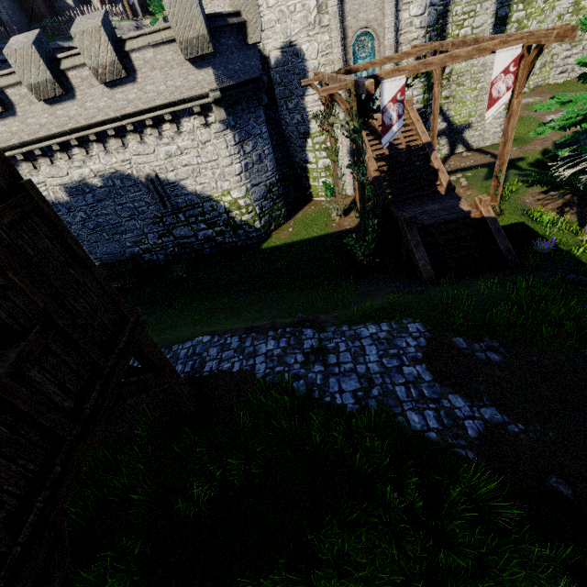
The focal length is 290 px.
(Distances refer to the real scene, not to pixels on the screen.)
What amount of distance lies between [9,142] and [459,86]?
1083 inches

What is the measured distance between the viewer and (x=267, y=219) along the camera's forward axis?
63.4 feet

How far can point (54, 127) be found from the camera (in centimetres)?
1423

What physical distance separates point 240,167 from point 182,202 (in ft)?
13.3

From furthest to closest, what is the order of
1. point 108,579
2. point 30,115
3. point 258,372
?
point 30,115
point 258,372
point 108,579

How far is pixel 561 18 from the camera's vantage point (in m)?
25.9

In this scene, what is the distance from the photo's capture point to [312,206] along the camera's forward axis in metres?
21.8

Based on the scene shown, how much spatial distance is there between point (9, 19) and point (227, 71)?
51.6m

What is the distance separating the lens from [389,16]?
15766 mm

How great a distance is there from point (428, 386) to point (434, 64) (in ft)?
34.0

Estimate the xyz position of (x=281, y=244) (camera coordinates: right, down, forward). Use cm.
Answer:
(-78, -309, 1848)

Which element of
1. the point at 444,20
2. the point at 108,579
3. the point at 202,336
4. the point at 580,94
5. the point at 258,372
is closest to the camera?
the point at 108,579

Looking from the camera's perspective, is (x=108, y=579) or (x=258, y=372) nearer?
(x=108, y=579)

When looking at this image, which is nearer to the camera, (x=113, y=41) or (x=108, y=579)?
(x=108, y=579)

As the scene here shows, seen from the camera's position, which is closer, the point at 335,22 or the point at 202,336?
the point at 202,336

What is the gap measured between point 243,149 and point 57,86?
8.47 metres

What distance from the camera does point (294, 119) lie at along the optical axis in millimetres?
19750

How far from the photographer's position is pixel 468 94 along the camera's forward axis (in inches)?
828

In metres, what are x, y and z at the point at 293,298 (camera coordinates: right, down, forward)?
(-0.02, 0.23, 13.23)

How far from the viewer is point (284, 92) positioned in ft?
62.5

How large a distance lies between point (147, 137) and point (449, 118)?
20827 mm

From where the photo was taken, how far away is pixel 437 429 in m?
5.44

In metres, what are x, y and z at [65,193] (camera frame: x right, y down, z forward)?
(-12.89, -5.68, 16.59)
